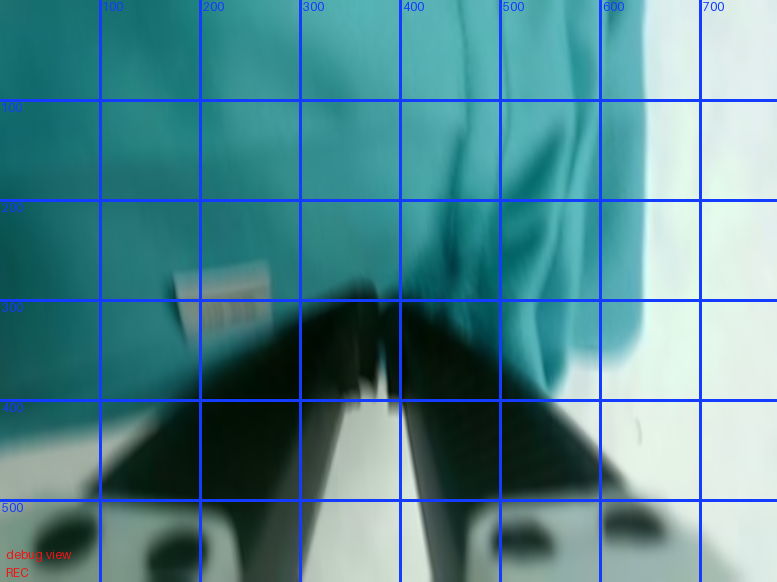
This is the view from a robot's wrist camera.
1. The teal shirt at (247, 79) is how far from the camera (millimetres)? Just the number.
111
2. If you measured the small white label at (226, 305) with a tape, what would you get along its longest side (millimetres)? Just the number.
16
